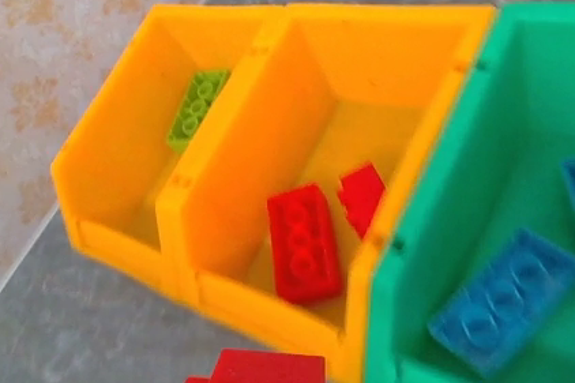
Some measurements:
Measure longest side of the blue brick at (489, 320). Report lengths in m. 0.064m
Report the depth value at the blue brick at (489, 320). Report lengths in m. 0.231m
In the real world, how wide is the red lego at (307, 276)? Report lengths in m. 0.036m
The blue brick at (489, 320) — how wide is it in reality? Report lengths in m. 0.032m
